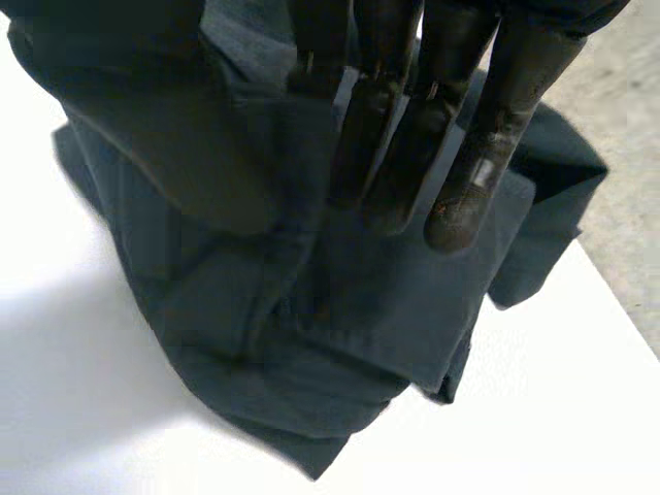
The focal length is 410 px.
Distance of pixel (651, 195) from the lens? 548 mm
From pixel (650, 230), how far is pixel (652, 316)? 120 mm
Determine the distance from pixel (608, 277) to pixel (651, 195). 127 mm
